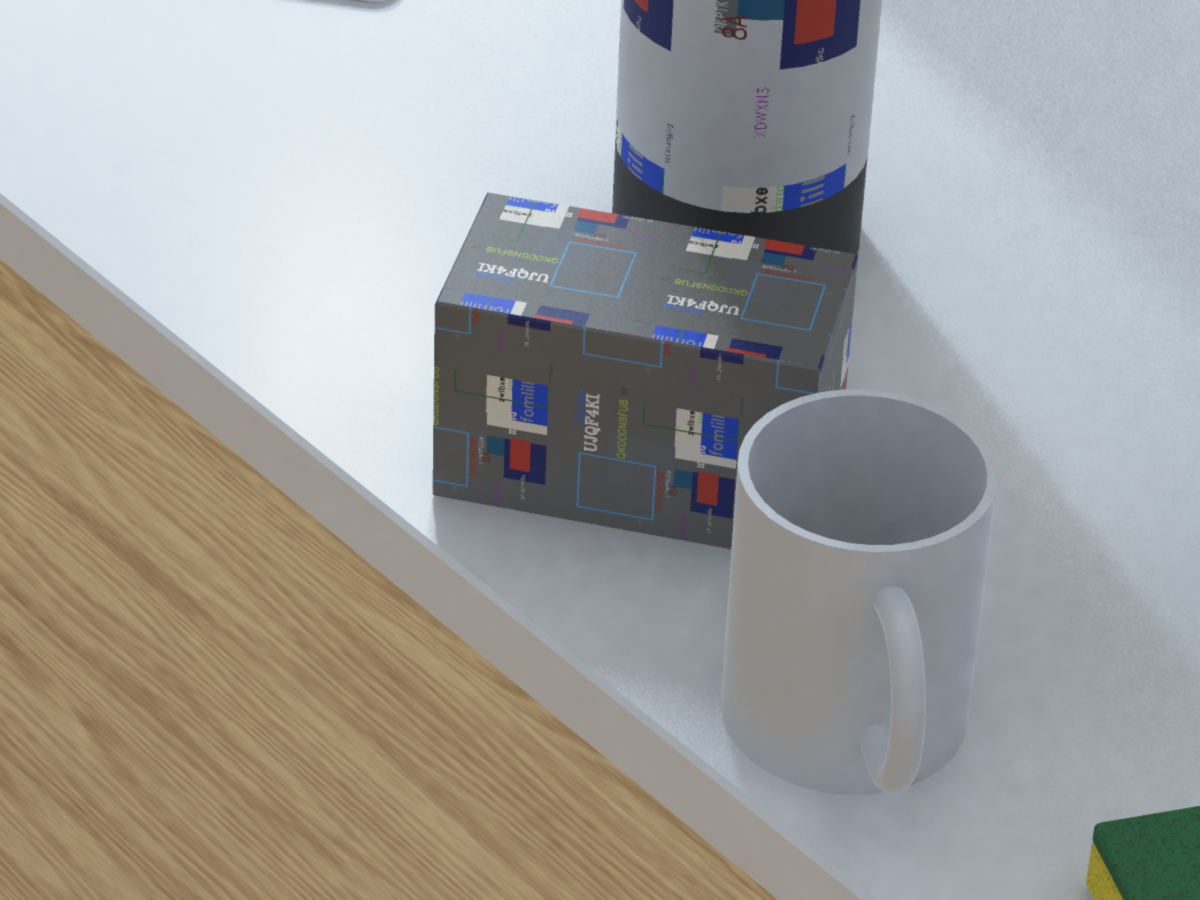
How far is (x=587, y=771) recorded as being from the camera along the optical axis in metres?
2.219

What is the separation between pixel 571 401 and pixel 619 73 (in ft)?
0.522

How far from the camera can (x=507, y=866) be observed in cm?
215.9

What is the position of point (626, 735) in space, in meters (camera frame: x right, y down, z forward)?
(0.008, 0.087, 1.233)

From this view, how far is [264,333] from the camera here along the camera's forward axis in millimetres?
1367

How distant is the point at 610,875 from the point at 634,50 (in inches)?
34.71

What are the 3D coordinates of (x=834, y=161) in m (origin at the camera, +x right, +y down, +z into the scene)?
(0.079, -0.098, 1.364)

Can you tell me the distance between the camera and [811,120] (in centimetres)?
134.6

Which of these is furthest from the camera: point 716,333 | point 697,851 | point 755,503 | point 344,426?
point 697,851

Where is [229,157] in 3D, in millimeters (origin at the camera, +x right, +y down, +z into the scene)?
(-133, -105, 1449)

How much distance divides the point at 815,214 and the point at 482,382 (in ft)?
0.537

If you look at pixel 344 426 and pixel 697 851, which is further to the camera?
pixel 697 851

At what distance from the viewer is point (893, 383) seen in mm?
1358

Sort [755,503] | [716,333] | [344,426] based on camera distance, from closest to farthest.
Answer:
1. [755,503]
2. [716,333]
3. [344,426]

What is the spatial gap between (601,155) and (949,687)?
0.339 m

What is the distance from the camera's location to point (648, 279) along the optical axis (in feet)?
4.155

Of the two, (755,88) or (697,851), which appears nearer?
(755,88)

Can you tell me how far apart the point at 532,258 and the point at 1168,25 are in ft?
1.224

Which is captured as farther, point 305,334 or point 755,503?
point 305,334

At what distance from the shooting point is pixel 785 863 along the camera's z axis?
119.1 centimetres

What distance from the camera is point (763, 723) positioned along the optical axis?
1.196 metres

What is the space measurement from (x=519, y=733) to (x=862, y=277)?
87.5 cm

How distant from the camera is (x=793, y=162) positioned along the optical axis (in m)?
1.354
